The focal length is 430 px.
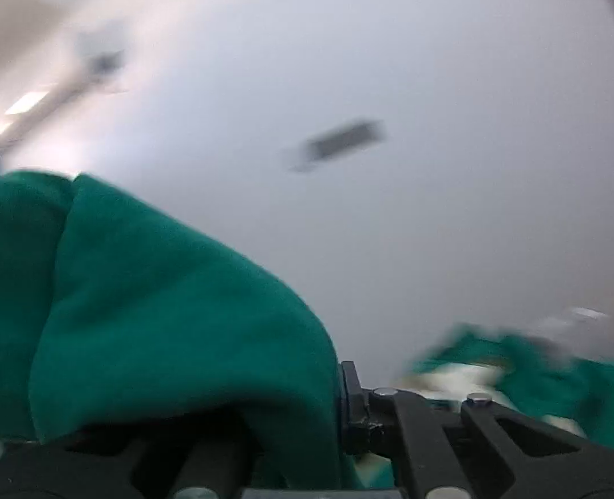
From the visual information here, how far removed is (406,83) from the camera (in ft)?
5.372

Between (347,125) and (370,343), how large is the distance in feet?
2.965

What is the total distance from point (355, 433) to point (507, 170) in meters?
1.752

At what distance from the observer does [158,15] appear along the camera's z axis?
1665 mm

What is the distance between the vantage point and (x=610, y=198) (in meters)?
1.542

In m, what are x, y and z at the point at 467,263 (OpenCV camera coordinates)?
(0.651, 0.051, 1.663)

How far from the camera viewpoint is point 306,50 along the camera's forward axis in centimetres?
166.3

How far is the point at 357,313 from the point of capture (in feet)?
5.713

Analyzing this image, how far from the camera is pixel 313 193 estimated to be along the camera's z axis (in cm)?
172.5

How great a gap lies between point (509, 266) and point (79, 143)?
199.6cm

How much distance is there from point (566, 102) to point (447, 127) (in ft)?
1.897

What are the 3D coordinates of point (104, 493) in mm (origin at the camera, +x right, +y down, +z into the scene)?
(-34, 39, 56)

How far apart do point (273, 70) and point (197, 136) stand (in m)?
0.419

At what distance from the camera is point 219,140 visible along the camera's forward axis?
1728 mm

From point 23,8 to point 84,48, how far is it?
1.325 ft

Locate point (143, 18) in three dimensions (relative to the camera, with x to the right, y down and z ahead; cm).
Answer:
(-75.8, -107.7, 166.8)

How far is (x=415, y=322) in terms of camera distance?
1712 millimetres

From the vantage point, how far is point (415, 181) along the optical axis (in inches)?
65.68
